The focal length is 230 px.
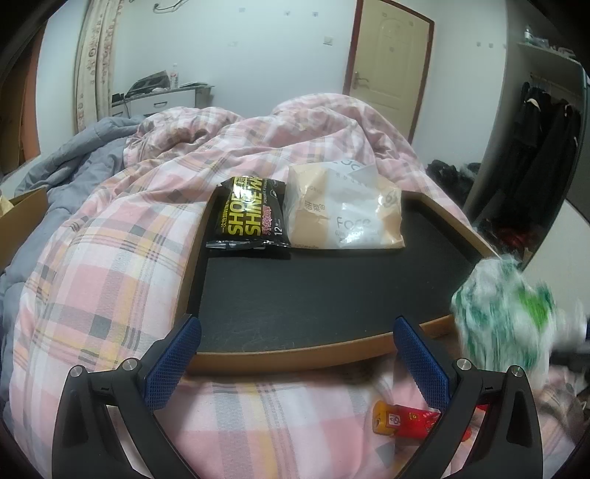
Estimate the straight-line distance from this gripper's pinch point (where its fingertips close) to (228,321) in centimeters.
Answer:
5.7

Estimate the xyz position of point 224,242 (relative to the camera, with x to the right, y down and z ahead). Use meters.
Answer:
(-0.071, -0.006, 0.206)

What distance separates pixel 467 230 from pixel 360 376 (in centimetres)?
23.5

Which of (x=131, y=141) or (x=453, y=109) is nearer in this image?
(x=131, y=141)

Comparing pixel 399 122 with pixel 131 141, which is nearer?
pixel 131 141

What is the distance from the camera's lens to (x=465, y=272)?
211 millimetres

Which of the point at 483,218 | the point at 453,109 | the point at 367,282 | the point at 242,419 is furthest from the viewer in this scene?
the point at 453,109

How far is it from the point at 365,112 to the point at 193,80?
180.4 cm

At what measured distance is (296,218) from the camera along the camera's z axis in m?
0.208

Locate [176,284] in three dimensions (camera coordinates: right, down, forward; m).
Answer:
(-0.088, 0.026, 0.144)

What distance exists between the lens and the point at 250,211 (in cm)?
21.6

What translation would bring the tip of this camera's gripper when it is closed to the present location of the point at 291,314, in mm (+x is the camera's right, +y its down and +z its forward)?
(-5, 14, 31)

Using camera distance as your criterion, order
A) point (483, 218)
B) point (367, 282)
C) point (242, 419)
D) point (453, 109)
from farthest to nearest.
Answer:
point (453, 109) > point (483, 218) > point (367, 282) > point (242, 419)

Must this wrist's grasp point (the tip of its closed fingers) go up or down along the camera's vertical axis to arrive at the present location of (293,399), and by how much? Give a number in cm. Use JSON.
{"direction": "down", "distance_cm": 4.9}

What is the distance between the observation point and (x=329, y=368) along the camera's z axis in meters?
0.134

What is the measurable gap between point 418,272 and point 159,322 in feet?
0.753

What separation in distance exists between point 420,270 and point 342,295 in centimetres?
9.7

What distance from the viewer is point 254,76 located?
1545 millimetres

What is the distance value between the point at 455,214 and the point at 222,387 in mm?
522

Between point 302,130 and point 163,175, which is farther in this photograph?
point 302,130

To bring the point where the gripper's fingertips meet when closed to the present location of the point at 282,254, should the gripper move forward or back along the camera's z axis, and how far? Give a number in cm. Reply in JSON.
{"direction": "forward", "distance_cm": 8.5}

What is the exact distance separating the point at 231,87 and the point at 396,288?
84.34 inches

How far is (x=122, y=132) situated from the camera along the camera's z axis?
21.52 inches

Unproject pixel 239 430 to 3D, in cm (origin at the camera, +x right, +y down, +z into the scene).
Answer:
(-2.8, 8.8, 8.0)

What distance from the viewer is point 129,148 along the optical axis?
425 millimetres

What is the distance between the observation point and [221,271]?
0.191 m

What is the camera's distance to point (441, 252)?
23.8cm
